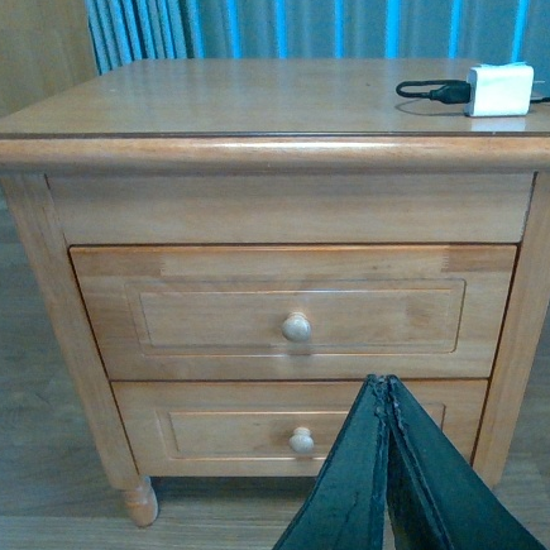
How much more must the gripper move forward for its fingers to be level with the white charger located at (500, 91)?
a) 55.7cm
b) 145.6cm
c) 34.4cm
d) 90.0cm
-> c
How far is it, along the gripper's heading, from the fingertips to the nightstand located at (288, 154)?
a) 28.0cm
b) 17.4cm
c) 6.7cm
d) 10.8cm
-> a
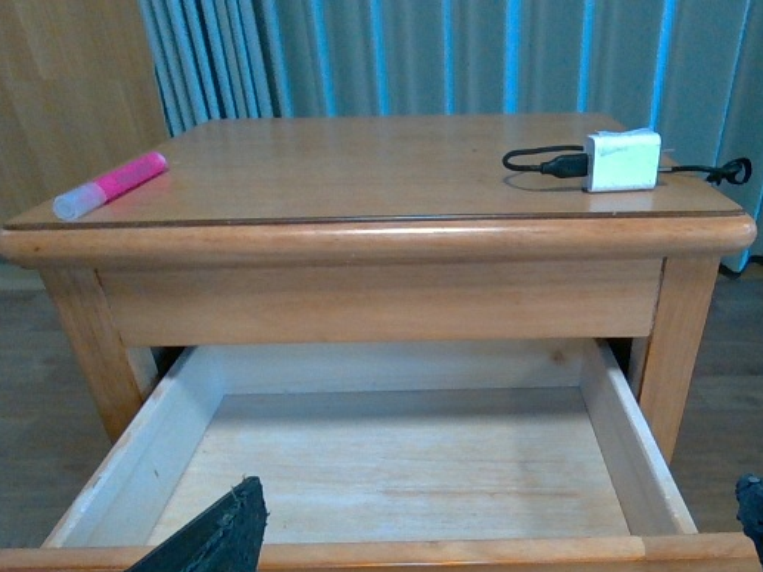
How much more must the gripper move forward for its fingers to be level with the white charger located at (626, 159)?
a) 34.2cm
b) 53.7cm
-> a
How far is it, along the gripper's heading, from the fingertips to the drawer located at (416, 557)?
a) 1.3cm
b) 10.3cm
c) 2.6cm
d) 5.1cm
-> b
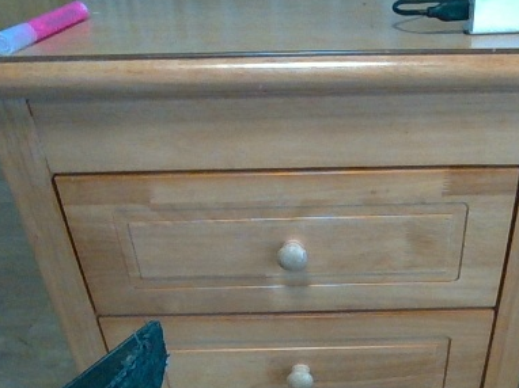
How much more must the gripper move forward for its fingers to be level with the round pale knob located at (291, 255)?
a) 14.1cm
b) 29.7cm
-> b
How far is it, along the gripper's heading, from the fingertips to the white charger block located at (500, 4)?
a) 22.3cm
b) 36.3cm
-> b
